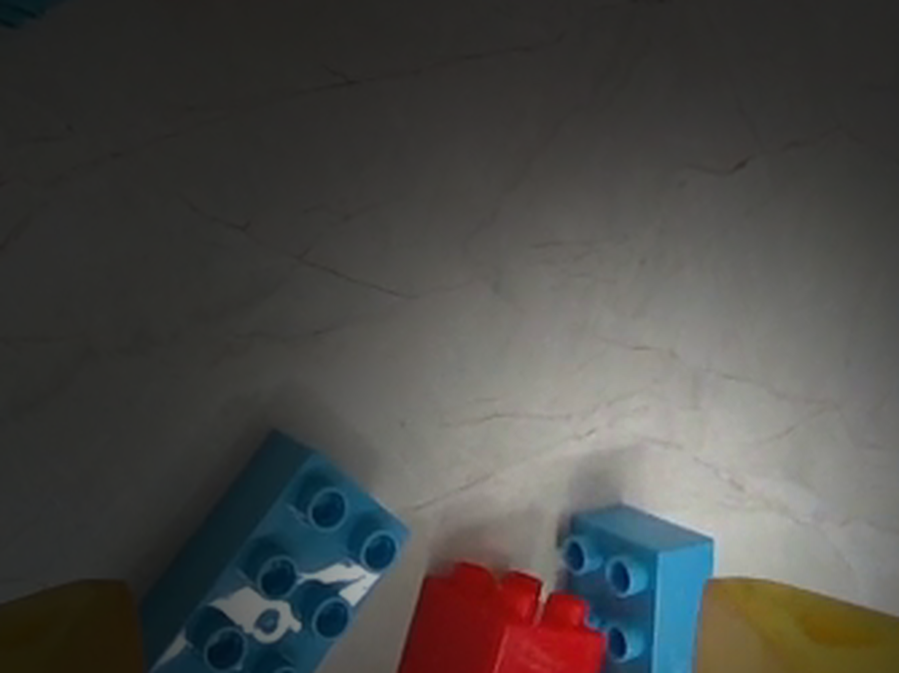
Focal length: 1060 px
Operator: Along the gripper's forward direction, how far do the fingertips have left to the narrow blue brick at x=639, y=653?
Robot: 0.113 m
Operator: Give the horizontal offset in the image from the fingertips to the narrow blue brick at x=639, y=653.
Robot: 0.054 m right
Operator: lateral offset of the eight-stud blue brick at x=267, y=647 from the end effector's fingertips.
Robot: 0.028 m left
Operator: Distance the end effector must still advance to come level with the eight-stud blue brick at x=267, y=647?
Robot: 0.083 m
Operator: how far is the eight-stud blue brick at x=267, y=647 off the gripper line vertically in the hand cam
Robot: 0.091 m down
